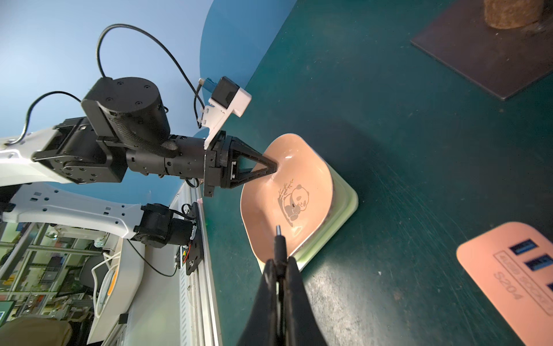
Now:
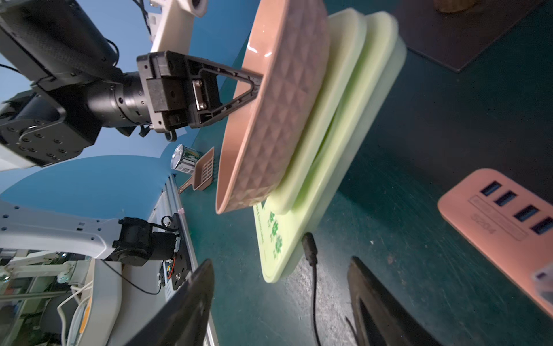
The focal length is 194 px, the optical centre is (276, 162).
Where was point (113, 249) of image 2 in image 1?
[134, 233]
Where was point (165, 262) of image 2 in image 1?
[182, 247]
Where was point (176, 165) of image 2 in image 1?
hidden
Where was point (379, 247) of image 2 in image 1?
[387, 280]
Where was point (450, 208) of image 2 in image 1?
[470, 258]
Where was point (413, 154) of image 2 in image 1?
[437, 186]
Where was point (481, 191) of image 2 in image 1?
[511, 248]
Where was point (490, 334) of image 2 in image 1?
out of view
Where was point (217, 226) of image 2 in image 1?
[230, 222]
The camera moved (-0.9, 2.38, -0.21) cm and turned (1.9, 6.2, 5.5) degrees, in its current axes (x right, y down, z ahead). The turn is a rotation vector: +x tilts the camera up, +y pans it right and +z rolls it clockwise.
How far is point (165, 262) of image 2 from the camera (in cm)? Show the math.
Match in image 1: (182, 247)
Lens distortion: small, but non-square pixels can throw off triangulation
Depth by eye ≈ 53.9 cm
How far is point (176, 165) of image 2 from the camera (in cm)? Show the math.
Match in image 1: hidden, so can't triangulate
Depth by eye ≈ 56.3 cm
